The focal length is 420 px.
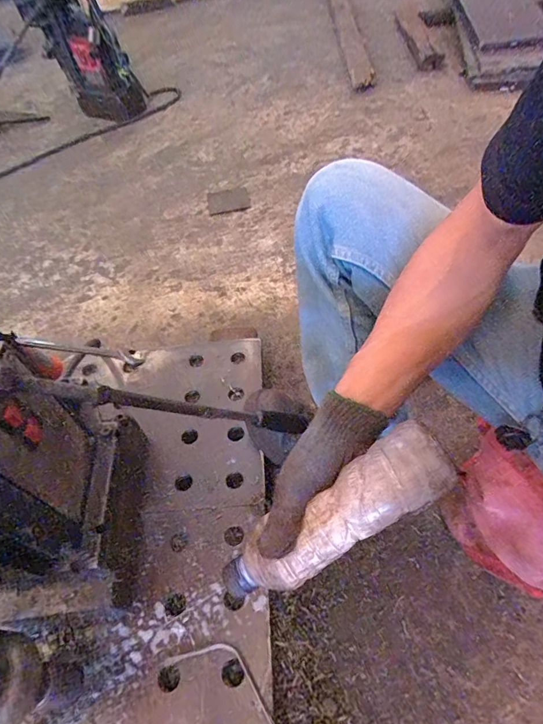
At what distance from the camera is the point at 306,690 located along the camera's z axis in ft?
1.685

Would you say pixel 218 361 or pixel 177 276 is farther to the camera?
pixel 177 276

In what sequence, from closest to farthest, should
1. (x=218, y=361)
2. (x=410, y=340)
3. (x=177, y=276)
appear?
(x=410, y=340) → (x=218, y=361) → (x=177, y=276)

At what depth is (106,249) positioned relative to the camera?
1.132m

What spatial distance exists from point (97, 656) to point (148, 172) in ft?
4.364

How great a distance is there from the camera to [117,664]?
0.483 m

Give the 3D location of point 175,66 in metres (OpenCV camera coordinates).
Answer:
(-0.419, -1.291, 1.852)

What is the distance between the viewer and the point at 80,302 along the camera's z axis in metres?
1.023

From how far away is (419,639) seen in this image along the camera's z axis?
0.553 metres

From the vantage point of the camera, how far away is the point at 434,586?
584 millimetres

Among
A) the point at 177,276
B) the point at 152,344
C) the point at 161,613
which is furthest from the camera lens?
the point at 177,276

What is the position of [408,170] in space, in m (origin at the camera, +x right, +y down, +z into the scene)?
(0.421, -0.584, 1.283)

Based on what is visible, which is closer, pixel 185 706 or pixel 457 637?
pixel 185 706

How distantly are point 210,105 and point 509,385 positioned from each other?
5.512ft

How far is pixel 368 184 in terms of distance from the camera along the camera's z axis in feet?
1.436

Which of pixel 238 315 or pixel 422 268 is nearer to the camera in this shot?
pixel 422 268

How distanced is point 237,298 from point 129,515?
55.4 centimetres

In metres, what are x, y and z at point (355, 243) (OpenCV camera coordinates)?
(0.087, -0.122, 0.433)

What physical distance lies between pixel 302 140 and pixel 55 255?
2.951 ft

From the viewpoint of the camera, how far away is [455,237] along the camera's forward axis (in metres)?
0.363

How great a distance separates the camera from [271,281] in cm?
100.9

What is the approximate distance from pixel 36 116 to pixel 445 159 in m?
1.622

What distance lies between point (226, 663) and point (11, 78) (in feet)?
7.165
